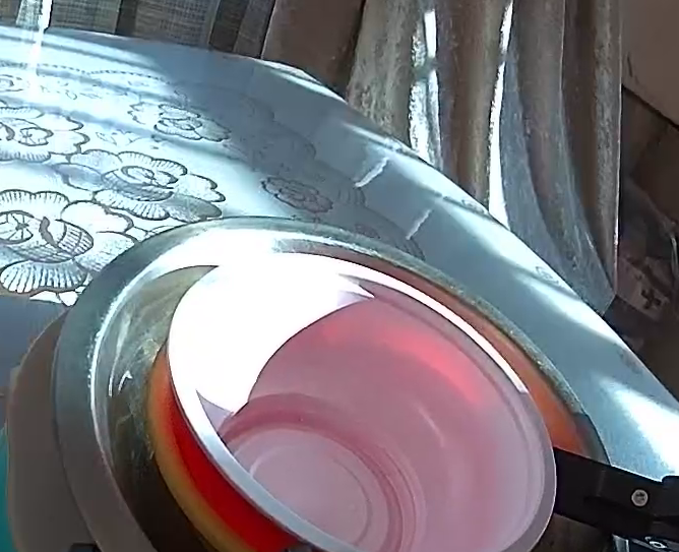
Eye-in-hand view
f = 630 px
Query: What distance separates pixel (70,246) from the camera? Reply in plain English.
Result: Roughly 309 mm from the viewpoint.
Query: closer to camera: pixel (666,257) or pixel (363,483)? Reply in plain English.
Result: Pixel (363,483) is closer.
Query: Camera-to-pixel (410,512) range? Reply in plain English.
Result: Estimated at 185 mm.
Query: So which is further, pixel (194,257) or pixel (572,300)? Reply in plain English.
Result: The farther one is pixel (572,300).
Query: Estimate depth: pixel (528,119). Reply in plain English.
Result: Depth: 1249 mm.
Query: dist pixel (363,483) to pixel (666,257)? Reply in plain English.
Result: The distance is about 2044 mm.
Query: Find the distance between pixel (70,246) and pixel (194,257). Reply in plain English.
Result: I'd say 153 mm.
